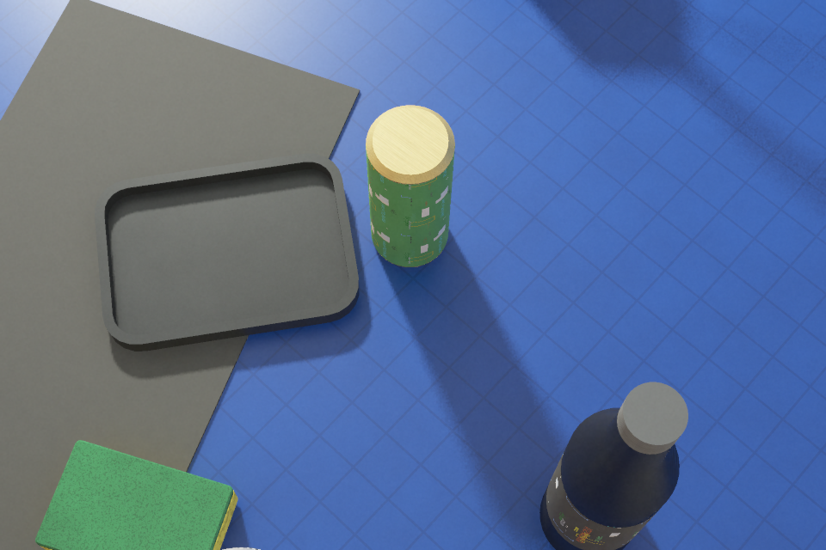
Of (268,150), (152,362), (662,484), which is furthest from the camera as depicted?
(268,150)

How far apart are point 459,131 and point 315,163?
10.7 cm

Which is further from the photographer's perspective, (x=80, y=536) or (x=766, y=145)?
(x=766, y=145)

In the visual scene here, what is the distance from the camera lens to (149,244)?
84.5cm

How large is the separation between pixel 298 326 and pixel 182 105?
0.192 m

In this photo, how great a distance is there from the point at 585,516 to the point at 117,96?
46.0 cm

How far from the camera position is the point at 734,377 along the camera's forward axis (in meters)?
0.817

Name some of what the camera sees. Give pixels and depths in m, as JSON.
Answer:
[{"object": "can", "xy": [409, 184], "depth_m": 0.725}, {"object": "tray", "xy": [224, 252], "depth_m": 0.843}]

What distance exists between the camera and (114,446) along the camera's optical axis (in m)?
0.794

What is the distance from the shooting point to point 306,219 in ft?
2.798

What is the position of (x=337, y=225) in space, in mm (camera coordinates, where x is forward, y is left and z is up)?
(851, 52, 34)

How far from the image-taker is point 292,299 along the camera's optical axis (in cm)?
83.0

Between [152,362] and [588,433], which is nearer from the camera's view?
[588,433]

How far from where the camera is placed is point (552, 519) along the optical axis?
733 mm

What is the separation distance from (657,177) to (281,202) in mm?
264

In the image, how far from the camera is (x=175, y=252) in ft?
2.765

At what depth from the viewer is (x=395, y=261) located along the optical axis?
83.7cm

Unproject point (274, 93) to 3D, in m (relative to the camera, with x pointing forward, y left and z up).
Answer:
(0.894, 0.100, 0.131)
